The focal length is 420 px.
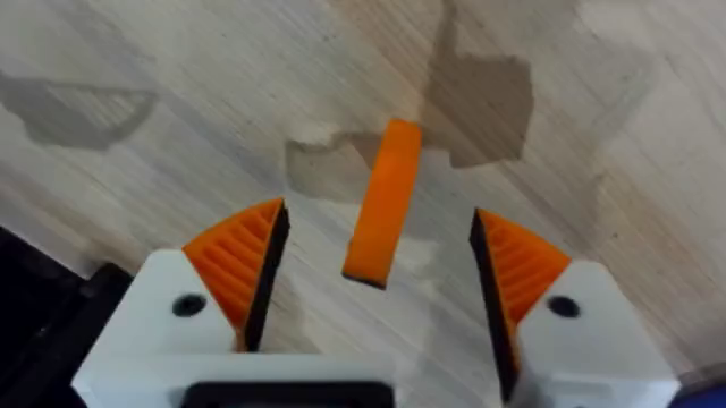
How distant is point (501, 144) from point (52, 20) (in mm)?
264

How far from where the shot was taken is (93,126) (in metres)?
0.267

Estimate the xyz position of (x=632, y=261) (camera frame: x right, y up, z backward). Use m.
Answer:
(0.162, -0.039, -0.253)

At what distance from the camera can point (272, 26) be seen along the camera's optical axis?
8.59 inches

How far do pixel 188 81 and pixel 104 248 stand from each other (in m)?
0.169

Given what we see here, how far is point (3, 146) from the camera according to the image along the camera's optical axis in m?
0.287

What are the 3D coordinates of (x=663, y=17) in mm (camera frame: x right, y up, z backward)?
(134, 82, -188)

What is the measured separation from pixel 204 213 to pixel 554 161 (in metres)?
0.227

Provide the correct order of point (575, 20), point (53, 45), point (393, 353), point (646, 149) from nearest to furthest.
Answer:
point (575, 20)
point (646, 149)
point (53, 45)
point (393, 353)

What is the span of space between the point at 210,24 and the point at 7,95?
6.11 inches

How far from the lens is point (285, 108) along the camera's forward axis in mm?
240

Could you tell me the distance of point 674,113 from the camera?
20.8 centimetres

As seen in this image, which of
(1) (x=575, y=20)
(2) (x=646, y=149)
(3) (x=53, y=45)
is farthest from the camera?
(3) (x=53, y=45)

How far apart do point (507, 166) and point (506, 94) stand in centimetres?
4.1

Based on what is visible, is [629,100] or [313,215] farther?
[313,215]

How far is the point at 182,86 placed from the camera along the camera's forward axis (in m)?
0.243

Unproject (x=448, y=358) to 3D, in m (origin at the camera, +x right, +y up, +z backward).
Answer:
(0.063, -0.125, -0.321)

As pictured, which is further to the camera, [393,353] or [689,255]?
[393,353]

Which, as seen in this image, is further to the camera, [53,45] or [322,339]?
[322,339]

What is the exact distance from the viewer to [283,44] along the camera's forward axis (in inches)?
8.74

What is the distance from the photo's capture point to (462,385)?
0.335 meters

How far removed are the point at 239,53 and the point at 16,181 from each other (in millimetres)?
211

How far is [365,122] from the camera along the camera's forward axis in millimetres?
237
